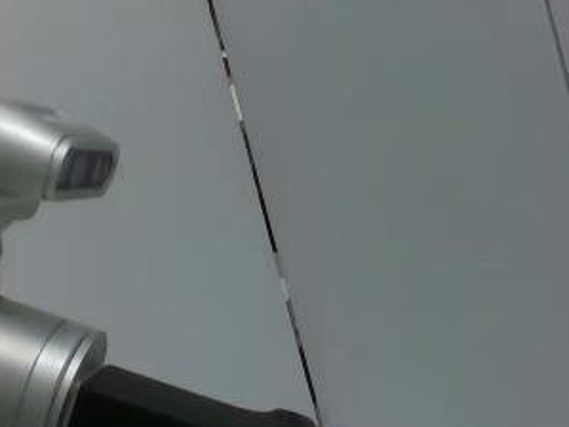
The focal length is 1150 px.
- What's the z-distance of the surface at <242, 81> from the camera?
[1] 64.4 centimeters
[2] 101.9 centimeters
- 2
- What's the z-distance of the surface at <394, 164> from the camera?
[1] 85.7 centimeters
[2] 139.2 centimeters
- 1
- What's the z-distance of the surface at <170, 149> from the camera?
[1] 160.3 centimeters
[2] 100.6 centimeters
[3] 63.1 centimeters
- 2
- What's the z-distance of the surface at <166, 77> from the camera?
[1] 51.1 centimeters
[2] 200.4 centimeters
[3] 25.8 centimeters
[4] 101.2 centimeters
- 4
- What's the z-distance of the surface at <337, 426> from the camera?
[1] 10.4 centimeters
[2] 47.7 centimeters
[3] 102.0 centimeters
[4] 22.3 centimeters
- 3
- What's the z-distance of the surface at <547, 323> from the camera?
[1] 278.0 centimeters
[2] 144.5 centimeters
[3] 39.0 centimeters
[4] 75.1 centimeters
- 4
